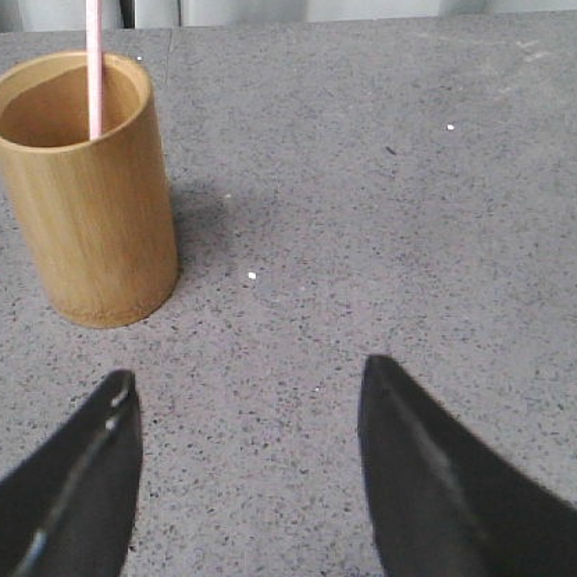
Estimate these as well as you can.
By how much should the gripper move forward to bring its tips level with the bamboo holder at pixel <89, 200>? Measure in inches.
About 7.8 inches along the axis.
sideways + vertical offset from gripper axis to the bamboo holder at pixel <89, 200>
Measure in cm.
Shift 7.5 centimetres to the left and 2.7 centimetres down.
